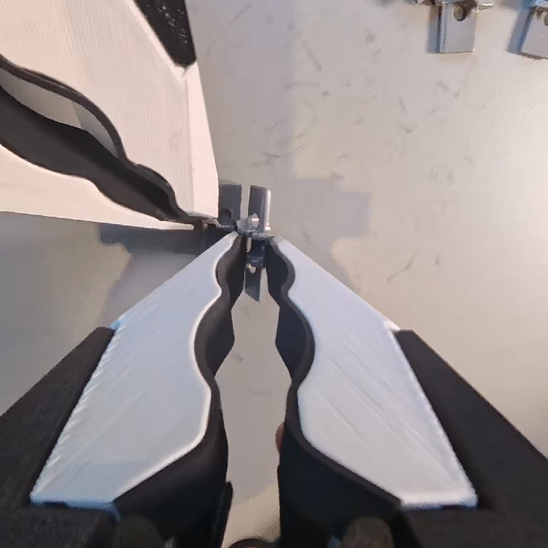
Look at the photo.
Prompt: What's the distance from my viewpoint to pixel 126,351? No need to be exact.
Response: 9 cm

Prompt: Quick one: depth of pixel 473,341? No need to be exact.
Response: 18 cm

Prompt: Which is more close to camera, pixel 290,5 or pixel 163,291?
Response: Pixel 163,291

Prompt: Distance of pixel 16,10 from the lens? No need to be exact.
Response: 7 cm

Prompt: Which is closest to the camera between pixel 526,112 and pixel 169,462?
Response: Pixel 169,462

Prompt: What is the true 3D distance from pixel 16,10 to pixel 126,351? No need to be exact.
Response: 6 cm

